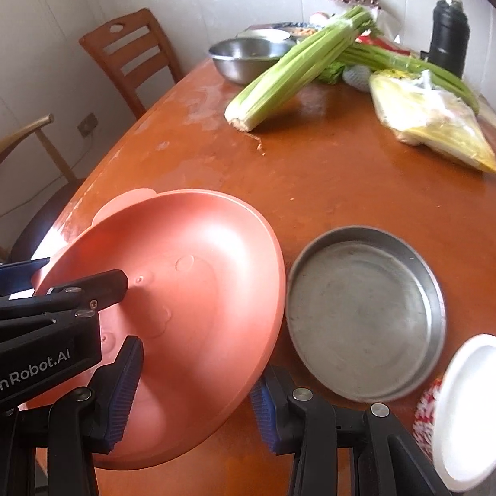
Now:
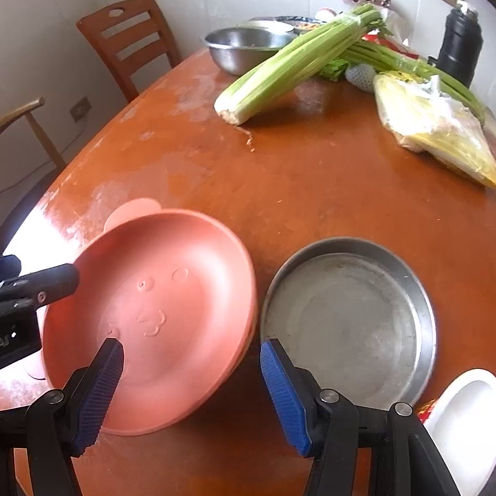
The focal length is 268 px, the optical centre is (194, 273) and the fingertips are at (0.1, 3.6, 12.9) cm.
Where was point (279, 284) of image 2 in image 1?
[298, 271]
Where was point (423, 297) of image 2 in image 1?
[429, 277]
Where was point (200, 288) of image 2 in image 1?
[213, 275]
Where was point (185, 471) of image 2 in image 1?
[220, 454]
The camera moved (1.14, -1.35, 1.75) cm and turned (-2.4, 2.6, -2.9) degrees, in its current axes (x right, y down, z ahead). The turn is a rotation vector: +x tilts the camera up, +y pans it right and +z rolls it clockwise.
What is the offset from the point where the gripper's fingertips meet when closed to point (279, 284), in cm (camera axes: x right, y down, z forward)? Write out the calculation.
Same point in image 1: (298, 271)
Lens distortion: small
Without the rotation = (298, 271) rotated by (2.4, -2.6, 2.9) degrees = (285, 265)
Parallax in y = 265 − 284 = -19 px
Pixels from centre = 265 − 273 = -8 px
Depth = (focal length × move down − pixels from centre × move ahead) / parallax = (268 × (-1.35) − (-8) × 1.75) / (-19) = (-361.8 − (-14)) / (-19) = -347.8 / (-19) = 18.3 cm
Right of the camera ≈ 6.0 cm
Down from the camera ≈ 0.7 cm
From the fingertips = (right, down, depth) − fingertips = (6.0, 0.7, 18.3) − (0.1, 3.6, 12.9) = (5.9, -2.9, 5.4) cm
Is that point where the fingertips would close? no
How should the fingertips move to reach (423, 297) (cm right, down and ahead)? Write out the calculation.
Same point in image 1: (429, 277)
Lens distortion: too large to triangulate
Depth by eye ≈ 14.4 cm
Right of the camera ≈ 17.0 cm
Down from the camera ≈ 1.8 cm
From the fingertips = (right, down, depth) − fingertips = (17.0, 1.8, 14.4) − (0.1, 3.6, 12.9) = (16.9, -1.8, 1.5) cm
Is that point where the fingertips would close? no
